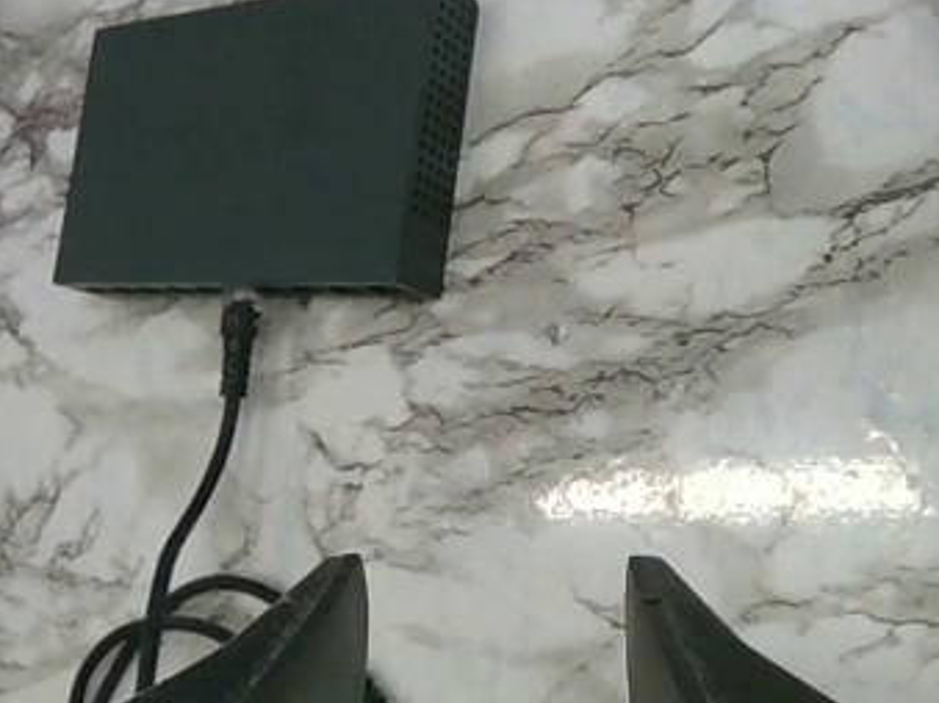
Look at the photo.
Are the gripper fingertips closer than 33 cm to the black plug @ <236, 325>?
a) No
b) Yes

b

